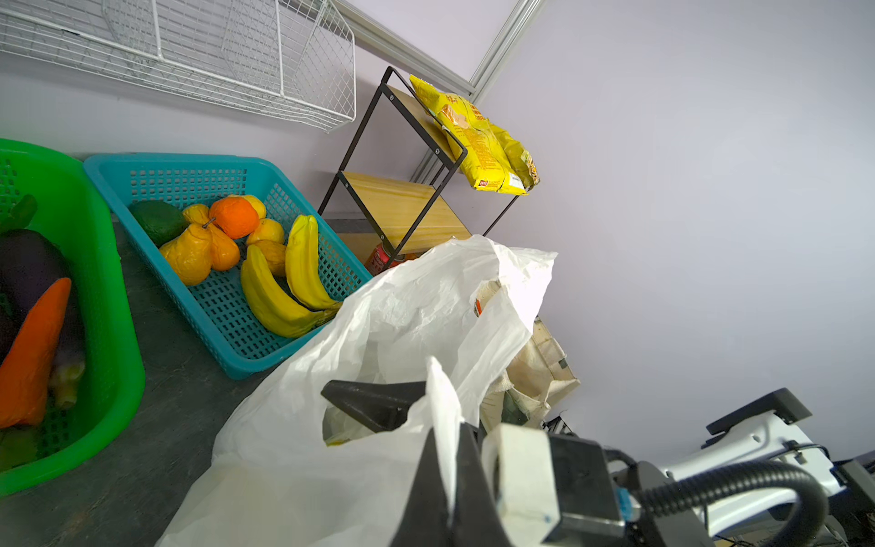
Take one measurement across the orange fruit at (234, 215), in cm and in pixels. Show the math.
Actual span ≈ 5.7 cm
Edges: (222, 228), (248, 202)
Span in the image = √((248 - 222)² + (228 - 202)²) = 37 px
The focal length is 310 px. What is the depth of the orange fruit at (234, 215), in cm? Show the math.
Depth = focal length · actual span / span in the image = 310 · 5.7 / 37 = 47.8 cm
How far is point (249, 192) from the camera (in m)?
0.59
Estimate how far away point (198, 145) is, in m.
0.50
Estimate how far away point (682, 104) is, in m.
0.60
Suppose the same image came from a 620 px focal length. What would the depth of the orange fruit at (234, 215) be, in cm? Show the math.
Depth = focal length · actual span / span in the image = 620 · 5.7 / 37 = 95.5 cm
